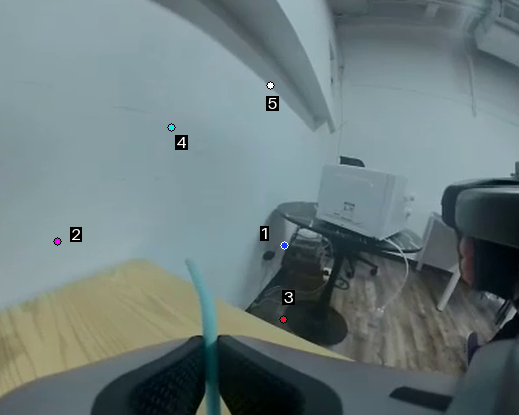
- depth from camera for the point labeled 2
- 21 centimeters
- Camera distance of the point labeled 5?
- 89 centimeters
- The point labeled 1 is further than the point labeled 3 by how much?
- 49 centimeters
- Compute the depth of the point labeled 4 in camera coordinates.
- 41 centimeters
